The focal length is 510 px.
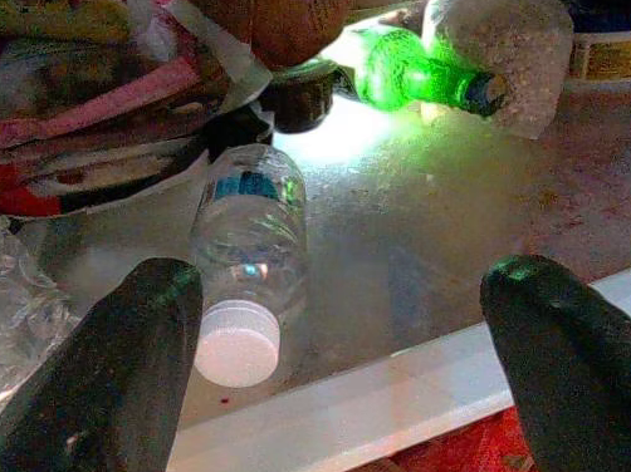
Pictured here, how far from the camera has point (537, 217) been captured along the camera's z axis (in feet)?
0.91

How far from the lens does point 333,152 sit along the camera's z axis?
1.210 feet

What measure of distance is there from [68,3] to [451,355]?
35.6cm

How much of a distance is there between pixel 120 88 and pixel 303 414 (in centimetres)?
24.1

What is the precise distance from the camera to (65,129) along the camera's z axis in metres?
0.31

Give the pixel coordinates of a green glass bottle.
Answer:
(409, 73)

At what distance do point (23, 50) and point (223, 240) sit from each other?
0.844 ft

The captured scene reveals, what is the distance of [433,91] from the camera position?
402mm

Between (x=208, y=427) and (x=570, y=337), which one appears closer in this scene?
(x=570, y=337)

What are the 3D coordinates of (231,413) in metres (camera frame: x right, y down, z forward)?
(-0.027, 0.058, 0.164)

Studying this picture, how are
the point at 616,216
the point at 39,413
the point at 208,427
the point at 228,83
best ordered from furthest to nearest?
the point at 228,83 > the point at 616,216 > the point at 208,427 > the point at 39,413

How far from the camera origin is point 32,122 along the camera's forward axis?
1.014 ft

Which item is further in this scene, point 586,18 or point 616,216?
point 586,18

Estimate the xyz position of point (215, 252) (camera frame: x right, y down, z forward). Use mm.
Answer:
(-39, 7, 202)

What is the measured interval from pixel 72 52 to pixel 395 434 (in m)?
0.33

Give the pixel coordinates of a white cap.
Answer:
[235,344]

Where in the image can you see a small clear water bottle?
[248, 236]

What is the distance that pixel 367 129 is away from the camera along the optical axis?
1.287 ft

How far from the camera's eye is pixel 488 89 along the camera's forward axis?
368mm

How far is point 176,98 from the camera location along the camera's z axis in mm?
328
